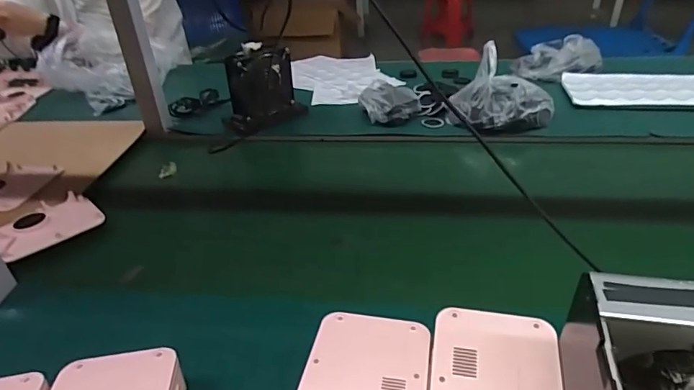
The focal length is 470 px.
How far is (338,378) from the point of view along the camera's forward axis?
371 mm

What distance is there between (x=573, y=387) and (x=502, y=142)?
1.798 ft

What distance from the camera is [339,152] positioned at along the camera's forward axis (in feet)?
2.865

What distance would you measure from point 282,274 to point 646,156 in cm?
65.0

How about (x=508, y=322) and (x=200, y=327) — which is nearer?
(x=508, y=322)

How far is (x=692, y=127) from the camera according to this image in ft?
2.654

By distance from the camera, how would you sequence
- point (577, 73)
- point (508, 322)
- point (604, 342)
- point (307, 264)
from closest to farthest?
point (604, 342)
point (508, 322)
point (307, 264)
point (577, 73)

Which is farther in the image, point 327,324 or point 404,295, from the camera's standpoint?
point 404,295

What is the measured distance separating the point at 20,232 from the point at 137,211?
0.144 meters

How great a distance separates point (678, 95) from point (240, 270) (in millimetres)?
850

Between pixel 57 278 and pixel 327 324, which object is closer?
pixel 327 324

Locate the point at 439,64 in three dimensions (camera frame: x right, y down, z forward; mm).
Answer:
(219, -309, 1102)

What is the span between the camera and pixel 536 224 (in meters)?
0.927

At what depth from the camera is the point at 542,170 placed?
85.1 cm

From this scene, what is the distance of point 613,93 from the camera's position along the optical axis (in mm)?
901

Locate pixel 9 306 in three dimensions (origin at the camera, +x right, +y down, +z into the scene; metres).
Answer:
(-0.383, 0.126, 0.530)

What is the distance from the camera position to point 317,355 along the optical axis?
39.0 cm

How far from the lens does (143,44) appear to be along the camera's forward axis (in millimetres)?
803

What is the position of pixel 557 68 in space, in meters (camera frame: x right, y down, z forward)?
(0.446, -0.268, 0.987)

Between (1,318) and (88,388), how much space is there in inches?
8.71

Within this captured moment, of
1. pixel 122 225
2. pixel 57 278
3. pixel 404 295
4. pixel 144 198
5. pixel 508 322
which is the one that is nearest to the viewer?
pixel 508 322

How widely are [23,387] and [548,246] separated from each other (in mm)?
852

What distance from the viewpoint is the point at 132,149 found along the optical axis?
836 mm
